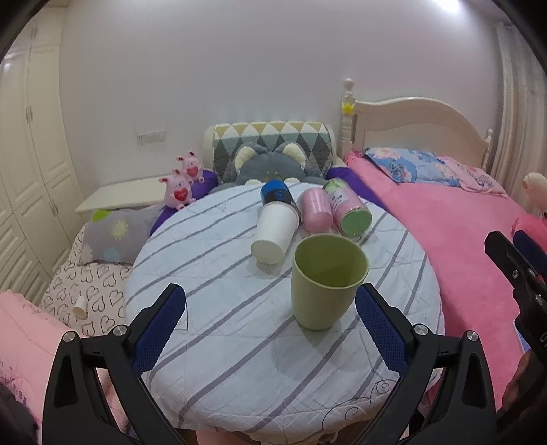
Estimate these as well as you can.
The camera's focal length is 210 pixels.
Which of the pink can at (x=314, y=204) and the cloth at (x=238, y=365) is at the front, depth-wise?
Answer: cloth
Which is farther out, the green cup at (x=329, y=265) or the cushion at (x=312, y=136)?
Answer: cushion
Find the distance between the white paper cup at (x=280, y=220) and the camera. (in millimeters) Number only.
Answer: 339
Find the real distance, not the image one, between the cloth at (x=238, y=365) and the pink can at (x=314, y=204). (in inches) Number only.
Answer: 11.5
